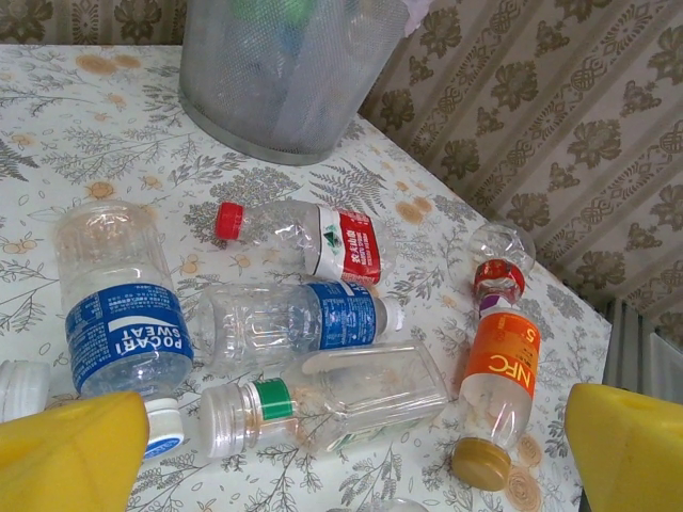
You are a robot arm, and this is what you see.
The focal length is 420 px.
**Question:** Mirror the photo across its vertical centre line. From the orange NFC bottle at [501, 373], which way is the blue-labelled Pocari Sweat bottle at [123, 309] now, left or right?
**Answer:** Right

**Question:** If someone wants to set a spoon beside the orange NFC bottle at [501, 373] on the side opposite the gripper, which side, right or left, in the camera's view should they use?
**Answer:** Right

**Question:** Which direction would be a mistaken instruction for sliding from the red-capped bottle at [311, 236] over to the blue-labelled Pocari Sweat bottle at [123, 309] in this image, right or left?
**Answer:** Right

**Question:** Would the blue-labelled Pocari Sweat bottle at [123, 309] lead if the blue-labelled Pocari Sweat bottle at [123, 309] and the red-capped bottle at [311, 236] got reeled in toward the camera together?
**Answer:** Yes

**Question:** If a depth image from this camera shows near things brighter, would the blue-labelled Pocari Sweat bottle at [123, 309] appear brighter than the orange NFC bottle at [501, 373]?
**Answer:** Yes

